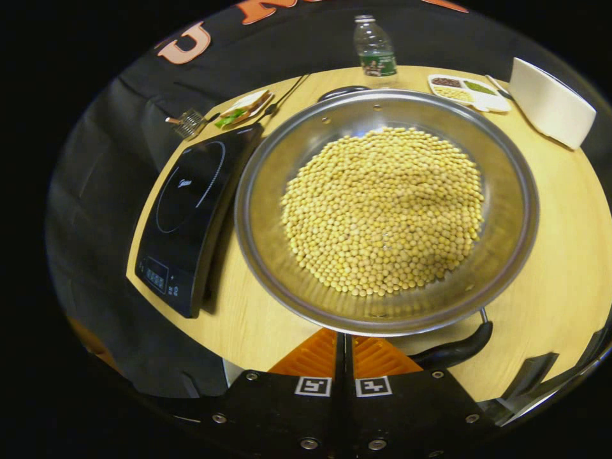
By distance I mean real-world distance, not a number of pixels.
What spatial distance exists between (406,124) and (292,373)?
0.276 m

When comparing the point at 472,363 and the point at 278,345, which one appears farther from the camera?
the point at 278,345

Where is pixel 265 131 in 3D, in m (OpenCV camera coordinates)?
(-0.078, -0.192, 0.313)

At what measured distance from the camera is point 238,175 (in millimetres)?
249

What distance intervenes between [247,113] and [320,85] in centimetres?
16.7

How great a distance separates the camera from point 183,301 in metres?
0.194

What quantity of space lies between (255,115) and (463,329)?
0.519 m

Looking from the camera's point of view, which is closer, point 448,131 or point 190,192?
point 448,131

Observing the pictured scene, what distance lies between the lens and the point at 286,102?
1.120ft

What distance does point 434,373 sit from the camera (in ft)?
0.167

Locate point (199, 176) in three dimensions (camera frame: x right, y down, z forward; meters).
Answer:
(-0.160, -0.087, 0.265)

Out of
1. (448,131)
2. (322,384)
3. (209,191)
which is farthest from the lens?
(209,191)

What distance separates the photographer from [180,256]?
0.219 m

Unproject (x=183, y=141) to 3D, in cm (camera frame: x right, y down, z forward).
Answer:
(-39.6, -30.3, 49.6)

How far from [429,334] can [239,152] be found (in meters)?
0.319

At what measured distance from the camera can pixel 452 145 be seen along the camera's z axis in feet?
0.538

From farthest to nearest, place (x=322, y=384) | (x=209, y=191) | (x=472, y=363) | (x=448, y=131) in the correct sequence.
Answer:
(x=209, y=191) > (x=448, y=131) > (x=472, y=363) > (x=322, y=384)

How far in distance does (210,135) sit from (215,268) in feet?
1.266

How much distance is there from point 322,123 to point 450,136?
0.151 m

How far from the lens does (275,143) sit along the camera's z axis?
209 mm

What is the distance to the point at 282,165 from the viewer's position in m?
0.220

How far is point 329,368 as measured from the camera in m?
0.075

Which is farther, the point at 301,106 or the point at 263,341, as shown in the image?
the point at 301,106
